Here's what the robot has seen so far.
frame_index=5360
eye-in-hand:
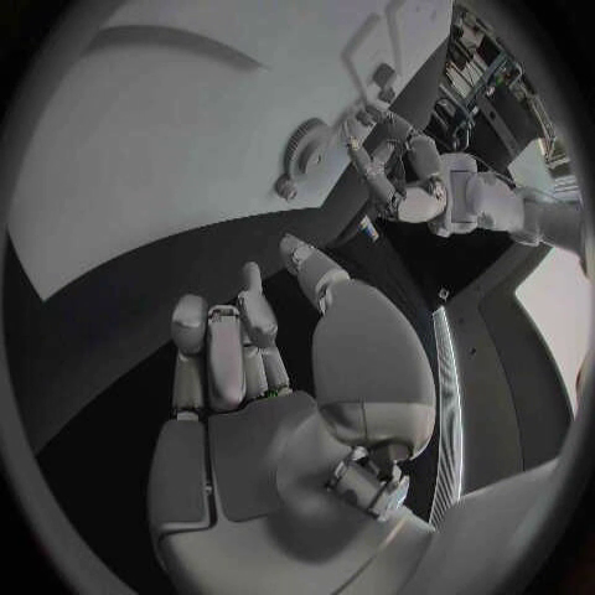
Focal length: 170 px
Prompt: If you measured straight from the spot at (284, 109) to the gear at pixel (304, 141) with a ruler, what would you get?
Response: 3.7cm

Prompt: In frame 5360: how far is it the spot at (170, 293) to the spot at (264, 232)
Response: 16.9cm

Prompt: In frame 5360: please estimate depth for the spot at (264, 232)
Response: 27.5cm

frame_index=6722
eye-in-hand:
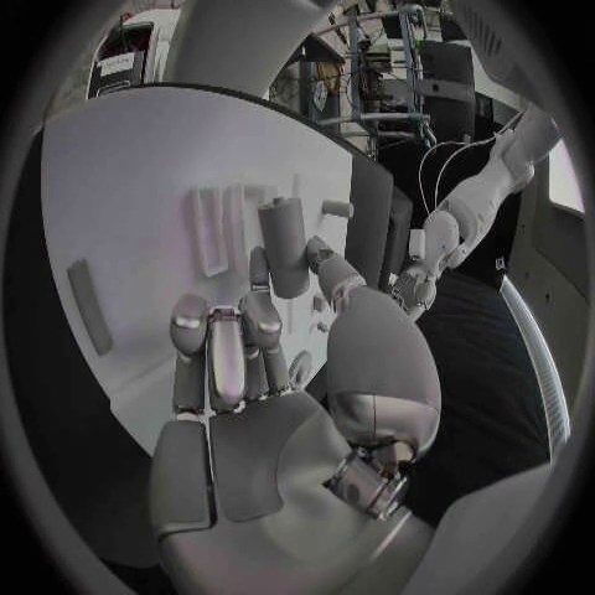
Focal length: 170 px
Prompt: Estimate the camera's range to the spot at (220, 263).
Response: 13.3cm

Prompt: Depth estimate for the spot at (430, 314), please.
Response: 127.1cm

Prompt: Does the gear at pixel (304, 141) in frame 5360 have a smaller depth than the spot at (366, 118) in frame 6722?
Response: Yes

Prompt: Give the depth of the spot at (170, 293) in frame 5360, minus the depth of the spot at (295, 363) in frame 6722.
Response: -8.4cm

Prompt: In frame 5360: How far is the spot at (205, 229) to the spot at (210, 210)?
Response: 3.6cm

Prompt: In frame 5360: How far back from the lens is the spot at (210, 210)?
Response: 14.3cm

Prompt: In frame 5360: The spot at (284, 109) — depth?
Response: 11.2cm

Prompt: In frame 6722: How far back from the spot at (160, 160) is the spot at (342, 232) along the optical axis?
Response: 21.9cm

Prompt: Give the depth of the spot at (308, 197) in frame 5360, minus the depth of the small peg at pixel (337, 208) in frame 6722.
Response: 8.0cm

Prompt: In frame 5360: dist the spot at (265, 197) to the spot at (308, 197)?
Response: 11.2cm

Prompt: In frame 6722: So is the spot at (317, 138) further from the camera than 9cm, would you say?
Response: Yes

